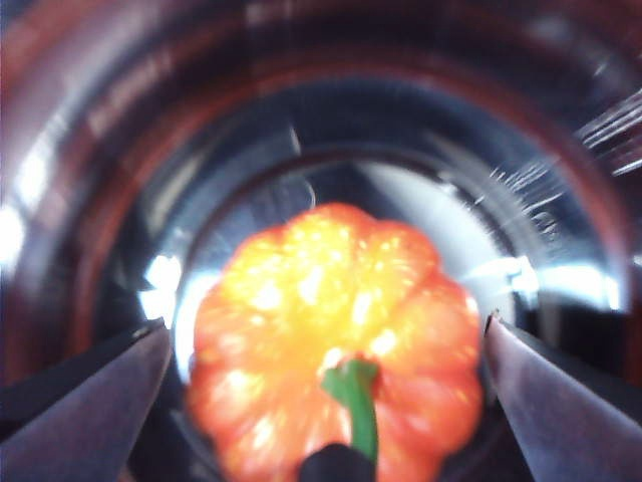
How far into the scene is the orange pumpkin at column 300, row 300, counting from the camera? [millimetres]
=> 107 millimeters
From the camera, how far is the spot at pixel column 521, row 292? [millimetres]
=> 185 millimeters
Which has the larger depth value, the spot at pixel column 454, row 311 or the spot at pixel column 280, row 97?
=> the spot at pixel column 280, row 97
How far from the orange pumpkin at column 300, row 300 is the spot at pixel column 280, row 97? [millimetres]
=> 93 millimeters
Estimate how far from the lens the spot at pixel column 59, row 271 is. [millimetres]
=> 138 millimeters
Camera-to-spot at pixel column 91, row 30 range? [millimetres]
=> 120 millimeters
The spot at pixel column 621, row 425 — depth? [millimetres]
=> 79 millimeters
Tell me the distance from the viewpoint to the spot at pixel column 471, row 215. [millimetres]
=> 194 millimeters
